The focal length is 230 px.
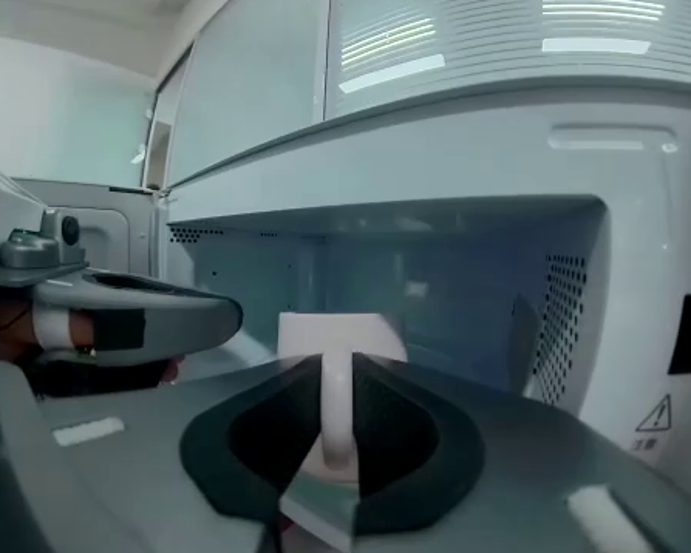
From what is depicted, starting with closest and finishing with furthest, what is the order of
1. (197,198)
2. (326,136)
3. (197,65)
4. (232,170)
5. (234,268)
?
(326,136)
(232,170)
(197,198)
(234,268)
(197,65)

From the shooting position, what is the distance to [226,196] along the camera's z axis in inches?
5.36

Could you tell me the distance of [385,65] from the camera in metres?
0.387

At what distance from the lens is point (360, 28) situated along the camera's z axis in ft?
1.308

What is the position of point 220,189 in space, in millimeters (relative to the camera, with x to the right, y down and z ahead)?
(-85, -58, 139)

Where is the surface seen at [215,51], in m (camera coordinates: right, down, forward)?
(-0.738, -1.230, 0.842)

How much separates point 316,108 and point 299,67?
8.48 inches

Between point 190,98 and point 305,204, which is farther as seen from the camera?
point 190,98

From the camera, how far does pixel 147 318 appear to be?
8.1 cm

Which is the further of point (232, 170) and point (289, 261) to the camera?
point (289, 261)

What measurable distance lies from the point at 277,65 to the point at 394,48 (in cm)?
43.3

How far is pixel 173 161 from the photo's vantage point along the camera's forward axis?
3.703 ft

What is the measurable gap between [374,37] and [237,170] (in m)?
0.580

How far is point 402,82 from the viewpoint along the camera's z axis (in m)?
0.376

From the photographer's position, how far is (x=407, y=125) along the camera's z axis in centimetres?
7.5

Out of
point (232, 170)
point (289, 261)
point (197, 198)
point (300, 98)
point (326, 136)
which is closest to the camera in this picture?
point (326, 136)

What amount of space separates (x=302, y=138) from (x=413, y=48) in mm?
513

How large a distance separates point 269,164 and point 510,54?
1.669ft

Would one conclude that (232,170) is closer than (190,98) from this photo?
Yes

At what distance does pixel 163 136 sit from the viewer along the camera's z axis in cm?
167.2

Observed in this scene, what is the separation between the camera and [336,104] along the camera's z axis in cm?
46.0

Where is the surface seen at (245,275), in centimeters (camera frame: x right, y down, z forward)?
(-12.5, 0.1, 27.8)

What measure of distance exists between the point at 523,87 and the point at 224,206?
16.5cm
